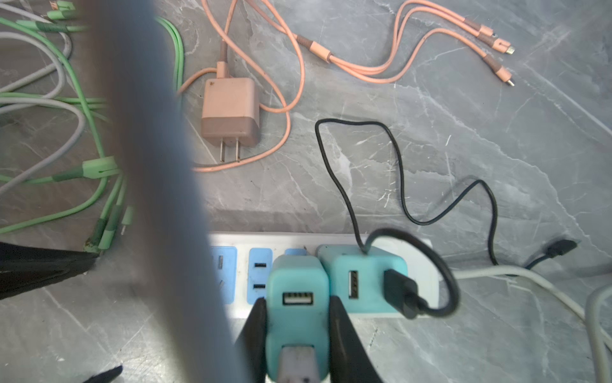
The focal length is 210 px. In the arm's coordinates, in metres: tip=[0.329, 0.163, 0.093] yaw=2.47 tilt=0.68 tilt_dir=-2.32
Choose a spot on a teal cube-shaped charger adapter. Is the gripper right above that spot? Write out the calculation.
Teal cube-shaped charger adapter: at (297, 282)
Spot straight below the gripper: (300, 309)
Offset right in the image ≈ -0.001 m
Offset up in the image ≈ 0.013 m
Image right, in the arm's axes = (cos(yaw), sin(yaw)) = (cos(2.47), sin(2.47)) = (-0.783, 0.622)
Image up, in the arm's axes = (-sin(yaw), cos(yaw)) = (-0.622, -0.783)
Move = offset right · image right + offset up · image up = -0.001 · (-0.783, 0.622) + 0.013 · (-0.622, -0.783) = (-0.007, -0.011) m
Target = tip + move = (0.329, 0.163) + (-0.007, -0.011) = (0.322, 0.152) m
Length of the move = √((-0.007)² + (-0.011)²) = 0.013 m
Lined up (within 0.02 m)? 0.013 < 0.02, so yes
